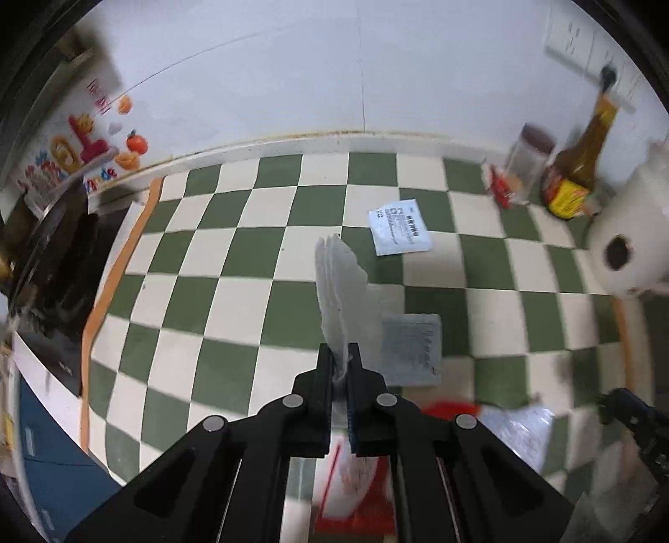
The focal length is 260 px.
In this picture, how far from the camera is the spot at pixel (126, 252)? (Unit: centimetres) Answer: Roughly 33.3 centimetres from the viewpoint.
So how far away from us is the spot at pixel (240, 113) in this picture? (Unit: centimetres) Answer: Roughly 32.2 centimetres from the viewpoint.
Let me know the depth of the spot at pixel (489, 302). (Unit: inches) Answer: Around 9.7 inches.
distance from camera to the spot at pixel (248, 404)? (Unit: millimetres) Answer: Close to 225 millimetres.
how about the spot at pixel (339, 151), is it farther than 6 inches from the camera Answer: Yes.
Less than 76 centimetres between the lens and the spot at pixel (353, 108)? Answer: Yes.
